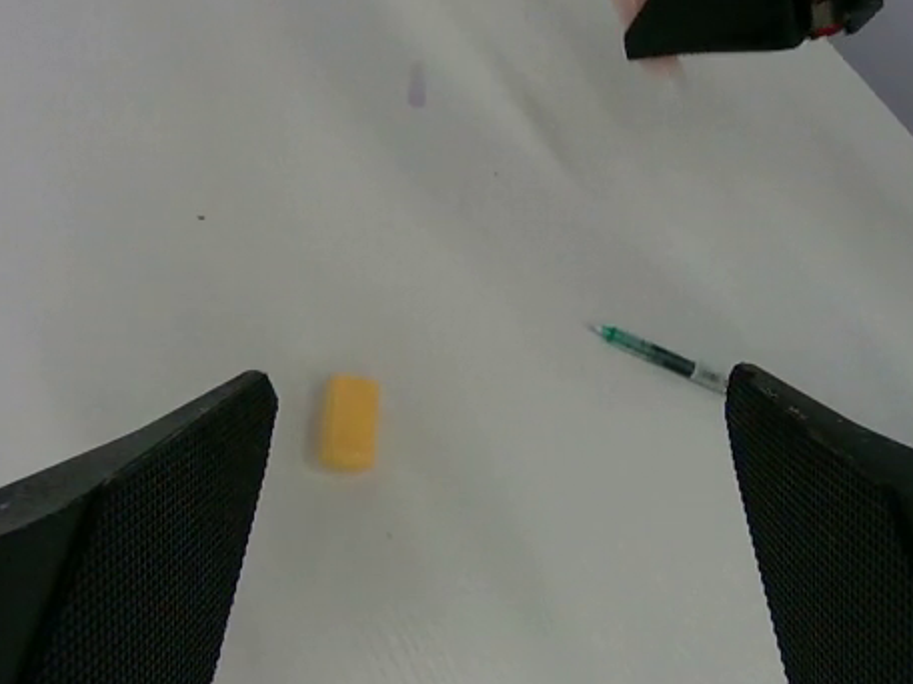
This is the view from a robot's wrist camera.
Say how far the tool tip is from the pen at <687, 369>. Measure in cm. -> About 30.8 cm.
